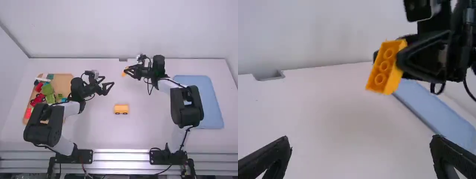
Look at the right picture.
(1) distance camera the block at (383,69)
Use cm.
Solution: 16.5 cm
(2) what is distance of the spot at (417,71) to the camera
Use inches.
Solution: 6.7 in
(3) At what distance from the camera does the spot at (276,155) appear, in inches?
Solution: 3.1 in
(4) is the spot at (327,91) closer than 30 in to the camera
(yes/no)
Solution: yes
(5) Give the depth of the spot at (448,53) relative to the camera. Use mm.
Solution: 181 mm
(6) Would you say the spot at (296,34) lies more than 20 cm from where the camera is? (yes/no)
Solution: yes
